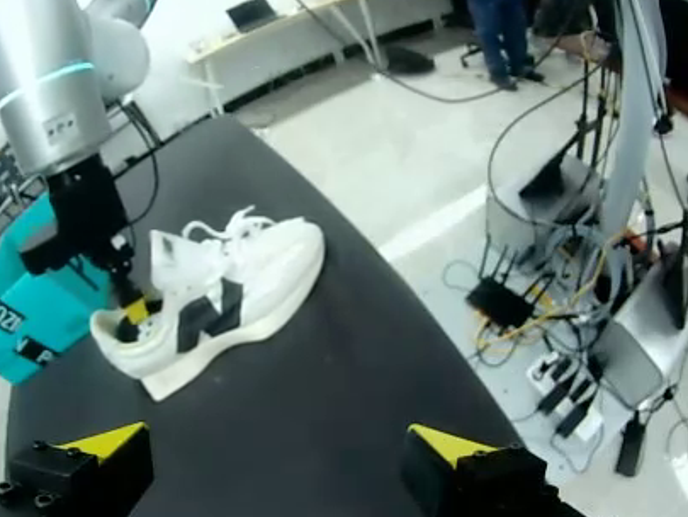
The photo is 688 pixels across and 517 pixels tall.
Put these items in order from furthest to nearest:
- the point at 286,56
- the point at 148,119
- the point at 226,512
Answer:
the point at 286,56, the point at 148,119, the point at 226,512

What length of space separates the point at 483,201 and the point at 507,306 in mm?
643

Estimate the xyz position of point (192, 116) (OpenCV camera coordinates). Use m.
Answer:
(-1.309, -1.325, 2.874)

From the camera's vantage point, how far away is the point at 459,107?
2133mm

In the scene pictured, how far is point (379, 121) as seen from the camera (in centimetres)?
223.1

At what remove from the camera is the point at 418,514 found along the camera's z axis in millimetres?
233

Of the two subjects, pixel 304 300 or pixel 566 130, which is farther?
pixel 566 130

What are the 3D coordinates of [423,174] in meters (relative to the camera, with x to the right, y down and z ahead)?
(0.409, -0.423, 1.749)

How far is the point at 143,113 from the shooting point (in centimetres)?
261.4

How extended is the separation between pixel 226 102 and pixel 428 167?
2.176 meters

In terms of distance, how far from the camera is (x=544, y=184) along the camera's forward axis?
971 millimetres

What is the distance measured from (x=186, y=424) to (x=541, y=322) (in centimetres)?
98.3

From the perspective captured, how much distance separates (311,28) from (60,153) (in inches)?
135.51

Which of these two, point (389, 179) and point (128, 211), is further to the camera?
point (389, 179)

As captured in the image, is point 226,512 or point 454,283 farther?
point 454,283

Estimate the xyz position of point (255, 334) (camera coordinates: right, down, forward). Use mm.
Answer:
(-94, 81, 372)

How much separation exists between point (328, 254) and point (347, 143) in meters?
1.827

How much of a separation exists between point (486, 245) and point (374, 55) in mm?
2455

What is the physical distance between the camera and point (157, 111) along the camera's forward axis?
266.9 cm

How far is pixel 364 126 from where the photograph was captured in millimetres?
2237

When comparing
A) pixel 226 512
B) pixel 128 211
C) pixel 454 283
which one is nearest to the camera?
pixel 226 512

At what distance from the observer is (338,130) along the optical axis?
2294 millimetres

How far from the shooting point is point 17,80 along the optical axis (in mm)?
169
